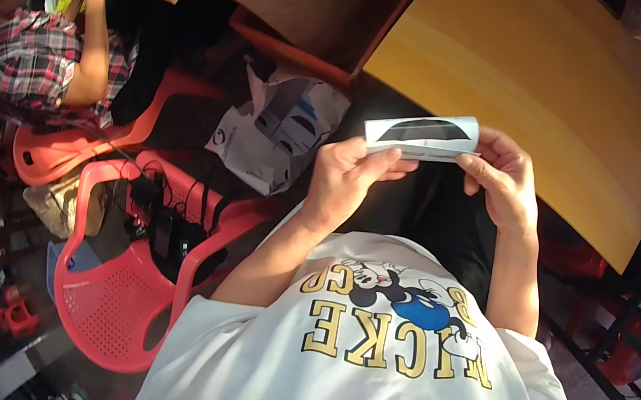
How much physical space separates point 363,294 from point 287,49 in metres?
0.616

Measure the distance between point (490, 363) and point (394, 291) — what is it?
0.430ft

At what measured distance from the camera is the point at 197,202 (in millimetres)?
730

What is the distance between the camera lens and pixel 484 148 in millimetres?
283

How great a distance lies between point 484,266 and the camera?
1.314 feet

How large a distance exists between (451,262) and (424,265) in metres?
0.080

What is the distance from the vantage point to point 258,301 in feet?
1.151

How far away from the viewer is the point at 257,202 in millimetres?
813

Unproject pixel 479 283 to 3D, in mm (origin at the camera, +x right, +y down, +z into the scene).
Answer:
(248, 137, 404)

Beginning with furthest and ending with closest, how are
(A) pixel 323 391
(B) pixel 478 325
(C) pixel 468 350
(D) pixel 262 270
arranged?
1. (D) pixel 262 270
2. (B) pixel 478 325
3. (C) pixel 468 350
4. (A) pixel 323 391

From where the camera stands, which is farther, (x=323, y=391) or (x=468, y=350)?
(x=468, y=350)

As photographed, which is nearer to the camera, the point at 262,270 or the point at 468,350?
the point at 468,350

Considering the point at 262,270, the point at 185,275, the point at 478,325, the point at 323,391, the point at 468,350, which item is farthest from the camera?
the point at 185,275

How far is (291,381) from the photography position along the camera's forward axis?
185 millimetres

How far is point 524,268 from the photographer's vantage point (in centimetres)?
28.1

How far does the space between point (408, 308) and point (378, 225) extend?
0.255 meters

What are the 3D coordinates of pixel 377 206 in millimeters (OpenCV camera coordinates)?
(100, 12, 511)

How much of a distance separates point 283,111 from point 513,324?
81.4cm

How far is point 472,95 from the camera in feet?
1.106

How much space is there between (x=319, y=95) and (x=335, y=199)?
44.9 centimetres

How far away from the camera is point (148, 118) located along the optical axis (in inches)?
28.48

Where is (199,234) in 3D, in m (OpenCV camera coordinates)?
(-0.333, 0.094, 0.747)
